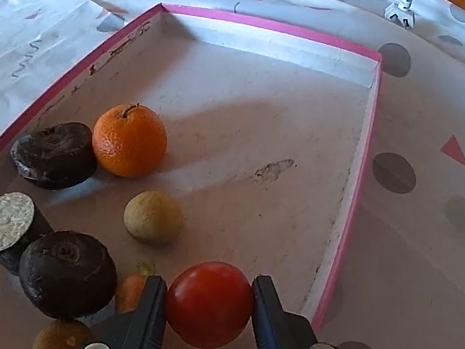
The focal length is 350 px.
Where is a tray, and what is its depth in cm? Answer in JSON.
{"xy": [267, 108], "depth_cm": 21.7}
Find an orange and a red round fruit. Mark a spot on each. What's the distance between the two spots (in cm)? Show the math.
Orange: at (129, 134), depth: about 16.4 cm
Red round fruit: at (210, 299), depth: about 10.5 cm
Gap in the image plane: about 7.3 cm
Depth gap = 16.4 - 10.5 = 5.9 cm
Straight-line distance = sqrt(gap in the image plane^2 + depth gap^2) = sqrt(7.3^2 + 5.9^2) = 9.4 cm
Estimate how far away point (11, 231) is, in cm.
14.1
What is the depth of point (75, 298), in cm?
12.4
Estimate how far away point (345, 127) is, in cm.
20.5
